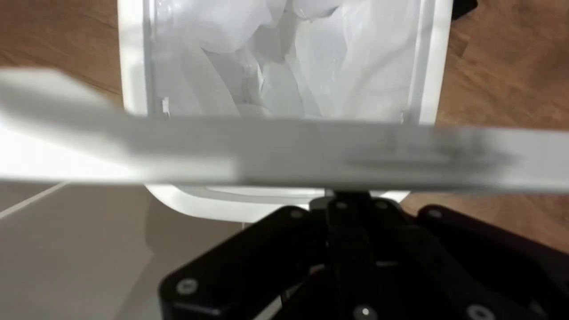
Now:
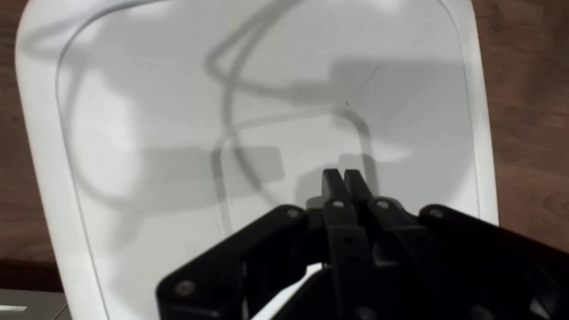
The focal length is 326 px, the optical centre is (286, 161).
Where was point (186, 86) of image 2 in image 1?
out of view
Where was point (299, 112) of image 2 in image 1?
out of view
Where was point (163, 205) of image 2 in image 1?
out of view
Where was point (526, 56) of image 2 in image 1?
[542, 43]
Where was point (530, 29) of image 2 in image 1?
[554, 17]
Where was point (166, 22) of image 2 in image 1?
out of view
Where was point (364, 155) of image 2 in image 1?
out of view
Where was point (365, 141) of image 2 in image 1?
out of view
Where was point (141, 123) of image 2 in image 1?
out of view
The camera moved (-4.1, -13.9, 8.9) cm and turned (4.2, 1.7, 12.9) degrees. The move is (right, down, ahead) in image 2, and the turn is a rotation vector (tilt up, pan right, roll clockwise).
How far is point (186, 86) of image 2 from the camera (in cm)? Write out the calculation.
Match in image 1: out of view, so can't triangulate
Depth by eye ≈ 19.7 cm
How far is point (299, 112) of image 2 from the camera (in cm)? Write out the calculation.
Match in image 1: out of view, so can't triangulate
Depth by eye ≈ 21.3 cm
